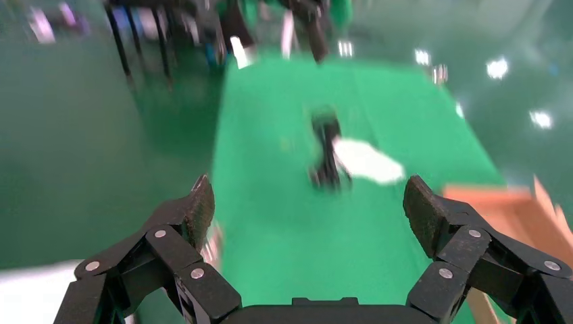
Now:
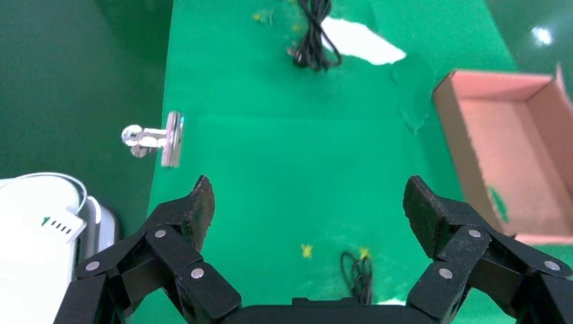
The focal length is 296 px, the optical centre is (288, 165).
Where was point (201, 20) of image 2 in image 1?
[235, 144]
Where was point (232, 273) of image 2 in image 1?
out of view
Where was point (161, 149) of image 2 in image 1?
hidden
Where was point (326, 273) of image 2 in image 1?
out of view
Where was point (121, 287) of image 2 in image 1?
on the gripper
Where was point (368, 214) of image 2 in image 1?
hidden
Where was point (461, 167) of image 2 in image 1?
hidden
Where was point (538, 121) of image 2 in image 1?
[528, 230]
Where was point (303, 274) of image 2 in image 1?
out of view
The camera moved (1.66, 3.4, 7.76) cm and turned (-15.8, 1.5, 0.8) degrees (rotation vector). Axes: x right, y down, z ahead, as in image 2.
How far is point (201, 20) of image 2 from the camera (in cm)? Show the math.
Same point in image 1: (235, 144)
Lens distortion: small
Corrected for the turn = (235, 144) rotated by (15.8, -1.5, -0.8) degrees = (223, 59)
Parallax in y = 59 − 20 = 39 px
Pixels from centre = 59 − 165 = -106 px
Depth = (focal length × move down − pixels from centre × move ahead) ÷ parallax = (296 × 3.4 − (-106) × 7.76) ÷ 39 = (1006.4 − (-822.56)) ÷ 39 = 1828.96 ÷ 39 = 46.9 cm
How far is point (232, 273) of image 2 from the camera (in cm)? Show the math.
Same point in image 1: out of view, so can't triangulate
Depth ≈ 31.3 cm
